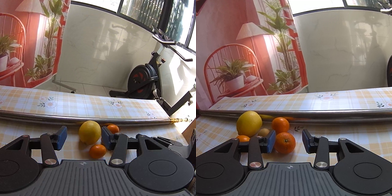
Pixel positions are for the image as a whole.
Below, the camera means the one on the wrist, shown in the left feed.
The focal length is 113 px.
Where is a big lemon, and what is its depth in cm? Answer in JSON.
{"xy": [89, 132], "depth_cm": 25.9}
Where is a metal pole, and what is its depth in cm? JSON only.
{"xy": [70, 117], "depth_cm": 30.4}
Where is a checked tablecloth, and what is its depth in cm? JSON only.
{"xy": [10, 135], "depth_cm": 23.7}
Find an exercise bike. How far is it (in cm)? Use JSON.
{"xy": [143, 81], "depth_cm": 112.3}
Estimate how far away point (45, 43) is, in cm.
77.7
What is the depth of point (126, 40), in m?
1.195
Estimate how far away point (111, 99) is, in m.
0.491
